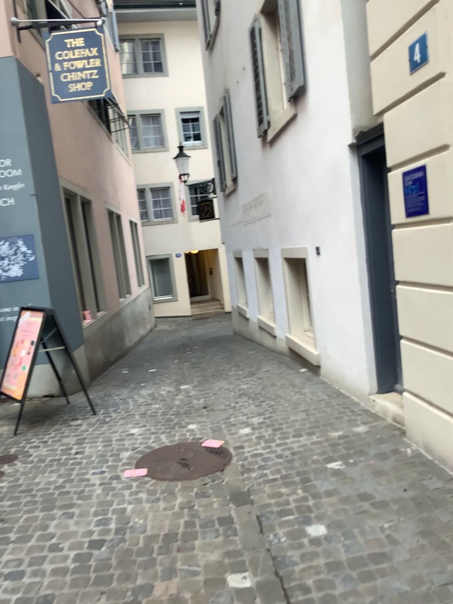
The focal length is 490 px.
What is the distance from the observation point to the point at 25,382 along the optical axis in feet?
15.5

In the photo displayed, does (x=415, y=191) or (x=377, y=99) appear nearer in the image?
(x=415, y=191)

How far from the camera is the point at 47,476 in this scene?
3.45 meters

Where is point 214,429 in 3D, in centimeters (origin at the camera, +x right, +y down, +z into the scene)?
(-9, 114, 419)

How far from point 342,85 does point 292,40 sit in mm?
1295

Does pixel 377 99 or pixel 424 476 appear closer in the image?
pixel 424 476

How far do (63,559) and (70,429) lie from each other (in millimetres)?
2031

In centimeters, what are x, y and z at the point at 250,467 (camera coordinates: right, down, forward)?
(17, 118, 339)

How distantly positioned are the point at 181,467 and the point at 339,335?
77.1 inches

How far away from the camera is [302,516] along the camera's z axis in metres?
2.69

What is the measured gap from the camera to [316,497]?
9.36 feet

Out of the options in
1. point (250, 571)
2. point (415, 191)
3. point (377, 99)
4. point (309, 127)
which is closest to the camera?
point (250, 571)

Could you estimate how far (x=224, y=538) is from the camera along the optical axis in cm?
258

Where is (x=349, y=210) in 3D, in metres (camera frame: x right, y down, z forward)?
(1.02, -0.70, 4.06)

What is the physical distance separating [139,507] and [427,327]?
2.02 m

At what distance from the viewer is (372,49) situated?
10.5 feet

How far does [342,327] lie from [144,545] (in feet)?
8.73

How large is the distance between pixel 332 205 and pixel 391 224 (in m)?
1.23

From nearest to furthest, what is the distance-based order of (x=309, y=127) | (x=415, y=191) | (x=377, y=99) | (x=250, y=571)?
(x=250, y=571)
(x=415, y=191)
(x=377, y=99)
(x=309, y=127)

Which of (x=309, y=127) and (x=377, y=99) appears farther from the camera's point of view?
(x=309, y=127)

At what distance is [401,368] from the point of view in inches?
130

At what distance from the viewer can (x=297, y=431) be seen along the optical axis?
12.7 feet

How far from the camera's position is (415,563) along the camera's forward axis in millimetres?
2186
